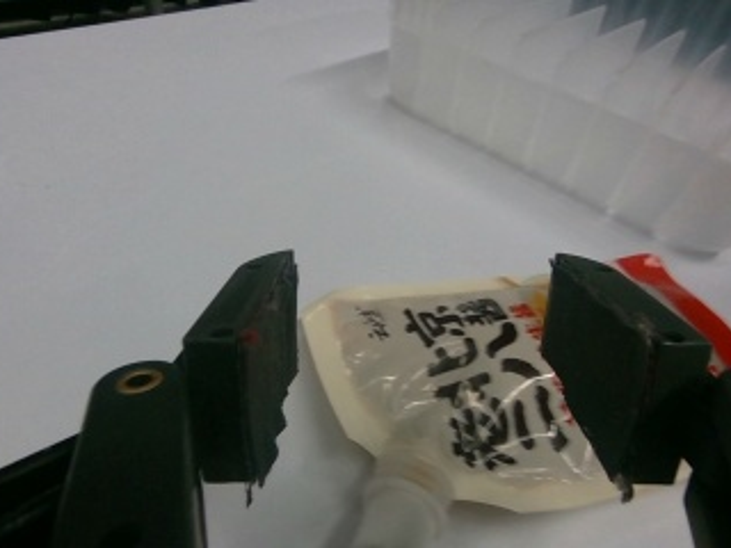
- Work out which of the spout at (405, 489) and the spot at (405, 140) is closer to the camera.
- the spout at (405, 489)
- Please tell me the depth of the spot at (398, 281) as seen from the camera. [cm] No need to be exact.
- 20 cm
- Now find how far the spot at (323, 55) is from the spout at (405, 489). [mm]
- 324 mm
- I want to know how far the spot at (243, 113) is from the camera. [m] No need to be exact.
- 0.29 m
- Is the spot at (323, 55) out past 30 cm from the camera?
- yes
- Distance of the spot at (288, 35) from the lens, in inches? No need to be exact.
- 15 in
